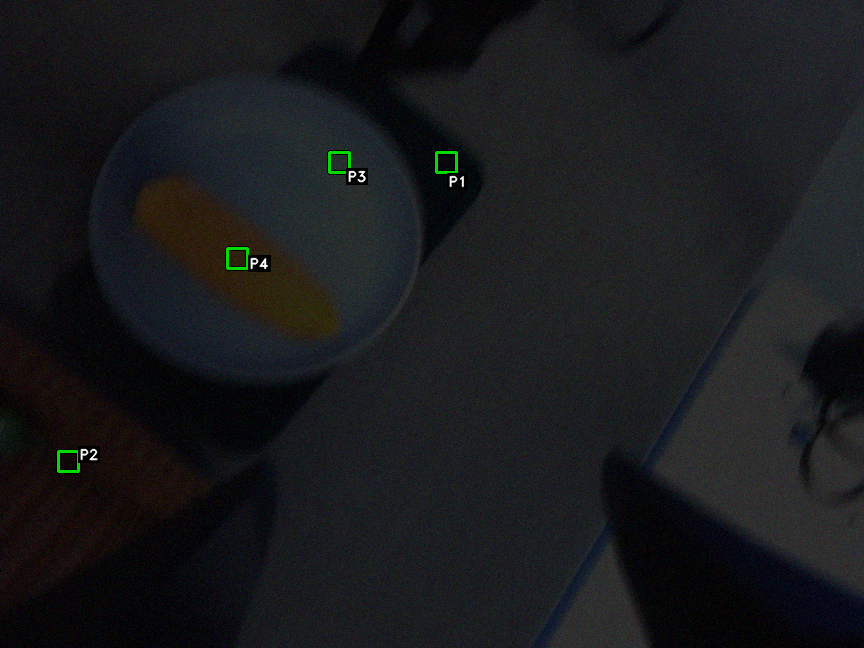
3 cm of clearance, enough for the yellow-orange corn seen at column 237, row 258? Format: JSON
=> {"estimate": false}
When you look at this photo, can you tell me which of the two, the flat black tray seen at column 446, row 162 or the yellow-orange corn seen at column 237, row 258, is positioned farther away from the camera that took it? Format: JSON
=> {"estimate": "flat black tray"}
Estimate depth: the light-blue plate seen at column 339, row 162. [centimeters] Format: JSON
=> {"estimate_cm": 43.9}
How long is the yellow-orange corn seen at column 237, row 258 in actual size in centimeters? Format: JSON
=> {"estimate_cm": 14.3}
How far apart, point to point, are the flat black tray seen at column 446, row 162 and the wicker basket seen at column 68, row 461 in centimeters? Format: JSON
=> {"estimate_cm": 31.4}
